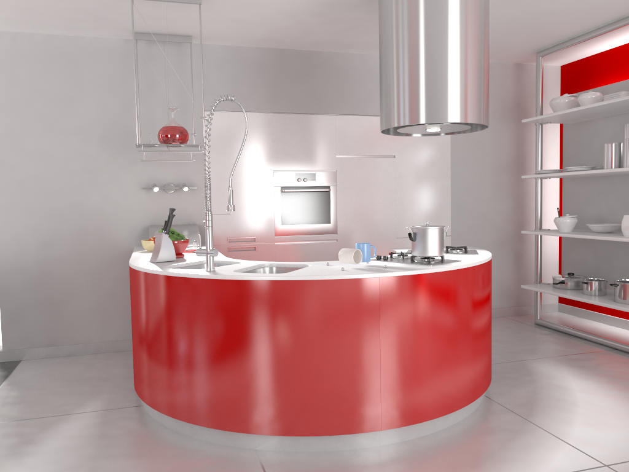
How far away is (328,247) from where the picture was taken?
510cm

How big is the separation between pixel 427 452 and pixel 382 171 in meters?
3.05

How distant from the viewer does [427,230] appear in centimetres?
297

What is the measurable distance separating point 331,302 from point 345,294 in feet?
0.26

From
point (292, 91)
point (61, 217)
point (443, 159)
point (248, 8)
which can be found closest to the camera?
point (248, 8)

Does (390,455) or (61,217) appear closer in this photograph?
(390,455)

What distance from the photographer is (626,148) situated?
405cm

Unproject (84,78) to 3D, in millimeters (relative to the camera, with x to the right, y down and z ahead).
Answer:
(-1868, -1279, 4423)

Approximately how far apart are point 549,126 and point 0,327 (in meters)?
5.55

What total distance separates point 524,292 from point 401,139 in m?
2.11

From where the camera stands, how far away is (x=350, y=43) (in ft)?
15.6

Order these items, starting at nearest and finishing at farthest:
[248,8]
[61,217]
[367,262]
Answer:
[367,262] < [248,8] < [61,217]

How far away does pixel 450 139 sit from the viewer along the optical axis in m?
5.40

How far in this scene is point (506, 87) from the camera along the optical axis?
18.2 ft

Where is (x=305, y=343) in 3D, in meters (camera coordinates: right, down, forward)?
(-0.04, 0.52, 2.62)

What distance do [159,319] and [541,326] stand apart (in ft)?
12.4

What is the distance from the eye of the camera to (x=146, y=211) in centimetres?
462

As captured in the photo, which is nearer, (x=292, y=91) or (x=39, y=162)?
(x=39, y=162)

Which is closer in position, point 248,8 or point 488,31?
point 488,31

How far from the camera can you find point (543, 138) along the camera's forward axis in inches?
225

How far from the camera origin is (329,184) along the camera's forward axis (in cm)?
507

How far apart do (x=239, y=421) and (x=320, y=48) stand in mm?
3417

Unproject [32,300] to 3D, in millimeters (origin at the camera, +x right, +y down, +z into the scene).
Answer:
(-2277, 519, 4403)
